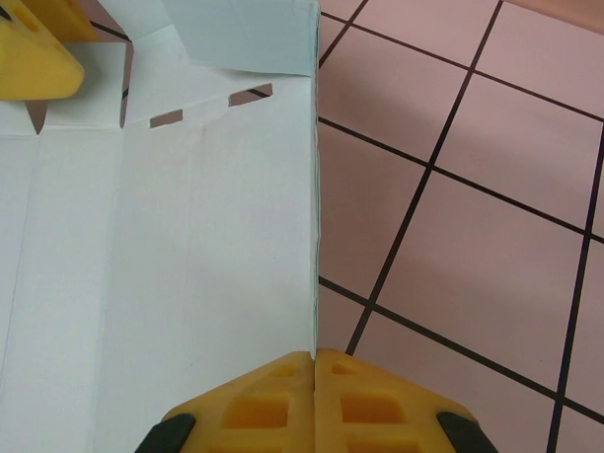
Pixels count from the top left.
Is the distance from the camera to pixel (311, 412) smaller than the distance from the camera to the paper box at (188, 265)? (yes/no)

yes

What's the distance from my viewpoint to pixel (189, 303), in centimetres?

approximately 14.2cm

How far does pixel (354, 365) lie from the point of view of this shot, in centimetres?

approximately 8.0cm

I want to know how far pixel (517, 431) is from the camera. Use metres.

approximately 0.177m

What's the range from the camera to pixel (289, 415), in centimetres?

approximately 6.4cm

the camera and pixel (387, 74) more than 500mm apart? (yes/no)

no

